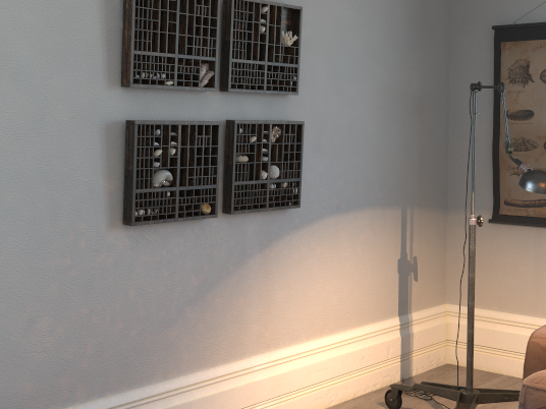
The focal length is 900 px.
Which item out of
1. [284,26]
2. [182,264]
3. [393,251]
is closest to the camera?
[182,264]

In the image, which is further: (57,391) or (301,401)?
(301,401)

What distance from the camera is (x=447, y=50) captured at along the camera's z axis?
5321mm

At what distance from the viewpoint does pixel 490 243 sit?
5.24m

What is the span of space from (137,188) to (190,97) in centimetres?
50

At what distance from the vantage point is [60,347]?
343 cm

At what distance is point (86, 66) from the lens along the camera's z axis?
135 inches

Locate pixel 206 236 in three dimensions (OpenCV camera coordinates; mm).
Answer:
(-289, 139, 3950)

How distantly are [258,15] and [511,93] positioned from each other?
177 centimetres

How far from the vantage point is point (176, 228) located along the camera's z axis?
3822 millimetres

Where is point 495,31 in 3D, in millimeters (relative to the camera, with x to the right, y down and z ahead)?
(1271, -992, 5082)

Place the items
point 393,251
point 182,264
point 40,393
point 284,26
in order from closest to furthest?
point 40,393
point 182,264
point 284,26
point 393,251

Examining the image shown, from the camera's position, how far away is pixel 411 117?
16.7 feet

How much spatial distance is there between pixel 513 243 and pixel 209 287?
2.03m

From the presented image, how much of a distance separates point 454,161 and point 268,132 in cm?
168

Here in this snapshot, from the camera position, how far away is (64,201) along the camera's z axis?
340 cm

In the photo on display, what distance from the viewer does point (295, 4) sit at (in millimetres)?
4288

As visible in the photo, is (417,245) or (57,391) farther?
(417,245)

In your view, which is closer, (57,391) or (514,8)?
(57,391)

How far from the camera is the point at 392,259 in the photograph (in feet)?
16.5

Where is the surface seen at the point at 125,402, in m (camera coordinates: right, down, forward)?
(-0.58, 0.79, 3.65)

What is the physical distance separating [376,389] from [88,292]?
200cm

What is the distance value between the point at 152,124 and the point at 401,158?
1.87m
